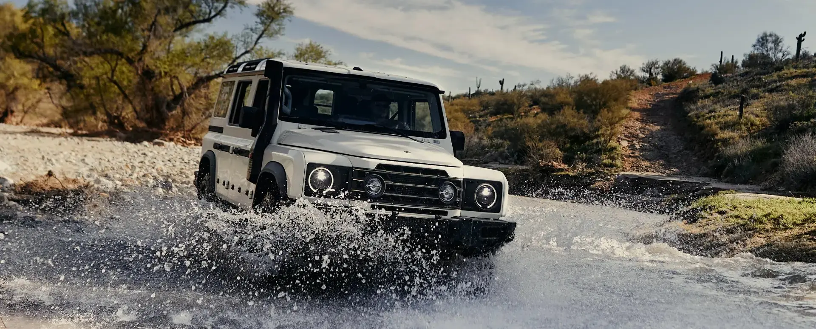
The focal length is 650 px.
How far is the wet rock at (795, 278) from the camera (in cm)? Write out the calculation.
Edges: (781, 280), (806, 276)
Real size ≈ 25.1 cm
Size in pixels = √((806 - 781)² + (280 - 276)²) = 25 px
Depth = focal length × real size / size in pixels = 650 × 25.1 / 25 = 652.6 cm
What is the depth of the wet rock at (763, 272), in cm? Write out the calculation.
Edges: (750, 273), (780, 275)
Real size ≈ 31.6 cm
Size in pixels = √((780 - 750)² + (275 - 273)²) = 30 px
Depth = focal length × real size / size in pixels = 650 × 31.6 / 30 = 684.7 cm
